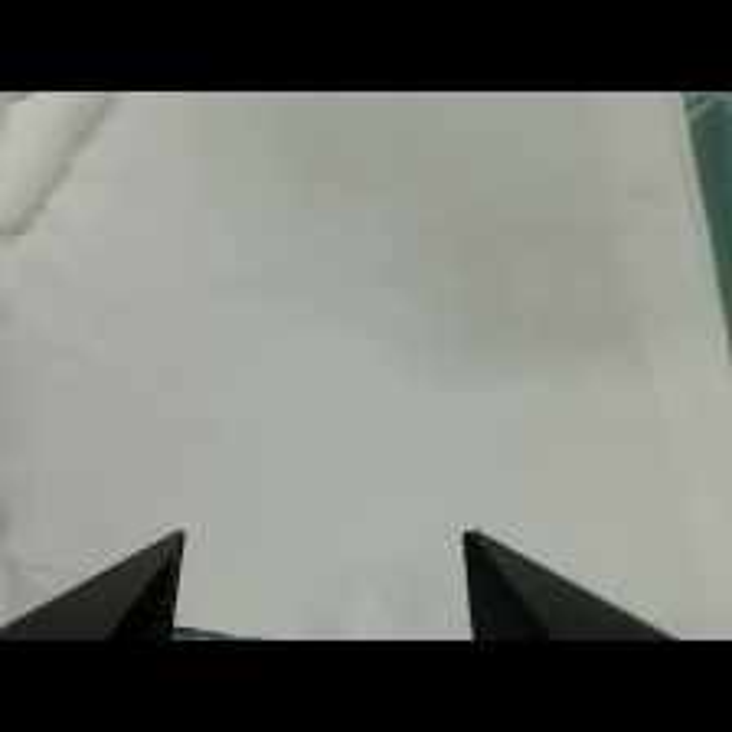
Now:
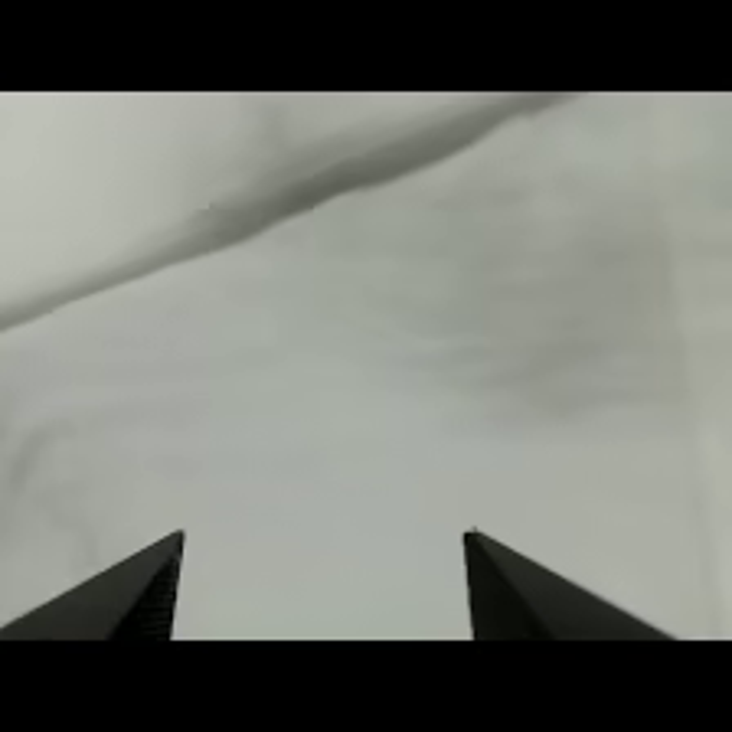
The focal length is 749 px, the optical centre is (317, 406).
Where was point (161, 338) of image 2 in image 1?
[189, 405]
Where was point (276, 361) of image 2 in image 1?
[290, 426]
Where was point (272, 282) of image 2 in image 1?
[285, 359]
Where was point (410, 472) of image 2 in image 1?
[408, 522]
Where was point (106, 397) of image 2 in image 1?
[141, 455]
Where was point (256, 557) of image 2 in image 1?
[278, 598]
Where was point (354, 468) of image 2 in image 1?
[361, 519]
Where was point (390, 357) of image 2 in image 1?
[387, 424]
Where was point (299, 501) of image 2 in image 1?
[314, 548]
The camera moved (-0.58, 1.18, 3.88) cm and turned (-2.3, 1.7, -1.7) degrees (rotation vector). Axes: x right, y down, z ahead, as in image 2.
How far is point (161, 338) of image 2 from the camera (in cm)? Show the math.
Same point in image 1: (189, 405)
Lens distortion: small
With the camera's turn undone = (189, 405) rotated by (2.3, -1.7, 1.7) degrees = (166, 371)
Parallax in y = 371 - 338 = 33 px
Pixels from centre = 371 - 406 = -35 px
Depth = (focal length * move down - pixels from centre * move ahead) / parallax = (749 * 1.18 - (-35) * 3.88) / 33 = (883.82 - (-135.8)) / 33 = 1019.62 / 33 = 30.9 cm
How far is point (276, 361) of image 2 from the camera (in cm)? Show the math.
Same point in image 1: (290, 426)
Lens distortion: small
With the camera's turn undone = (290, 426) rotated by (2.3, -1.7, 1.7) degrees = (268, 395)
Parallax in y = 395 - 361 = 34 px
Pixels from centre = 395 - 406 = -11 px
Depth = (focal length * move down - pixels from centre * move ahead) / parallax = (749 * 1.18 - (-11) * 3.88) / 34 = (883.82 - (-42.68)) / 34 = 926.5 / 34 = 27.2 cm
